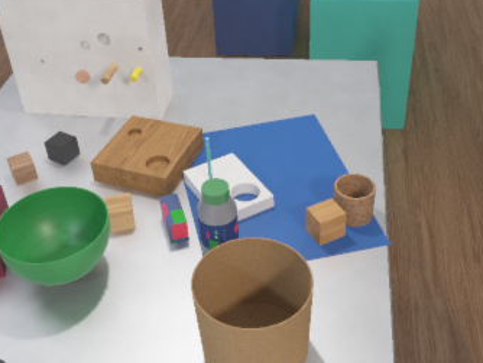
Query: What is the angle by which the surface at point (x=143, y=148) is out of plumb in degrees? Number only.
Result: 90
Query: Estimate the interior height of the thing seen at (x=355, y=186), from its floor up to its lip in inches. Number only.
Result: 1.4
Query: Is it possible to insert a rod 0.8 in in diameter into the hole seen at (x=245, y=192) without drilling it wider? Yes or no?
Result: Yes.
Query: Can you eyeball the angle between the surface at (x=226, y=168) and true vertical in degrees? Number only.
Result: 90
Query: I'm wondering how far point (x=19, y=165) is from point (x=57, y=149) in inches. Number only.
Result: 2.1
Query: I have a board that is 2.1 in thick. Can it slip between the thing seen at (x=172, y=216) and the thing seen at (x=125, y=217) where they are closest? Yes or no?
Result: No.
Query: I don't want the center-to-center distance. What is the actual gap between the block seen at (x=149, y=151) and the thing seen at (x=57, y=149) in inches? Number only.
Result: 1.9
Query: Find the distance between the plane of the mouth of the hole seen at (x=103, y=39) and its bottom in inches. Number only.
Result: 0.4
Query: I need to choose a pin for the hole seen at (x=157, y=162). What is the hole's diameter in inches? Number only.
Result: 1.2
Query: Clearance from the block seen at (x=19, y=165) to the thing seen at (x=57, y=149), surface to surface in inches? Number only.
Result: 0.9
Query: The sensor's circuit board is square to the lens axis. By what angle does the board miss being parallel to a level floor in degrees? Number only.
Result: 51
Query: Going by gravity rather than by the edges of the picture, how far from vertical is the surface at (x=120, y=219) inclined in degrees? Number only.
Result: 1
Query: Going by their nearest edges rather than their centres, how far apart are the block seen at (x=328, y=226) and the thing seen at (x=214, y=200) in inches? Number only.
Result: 3.1
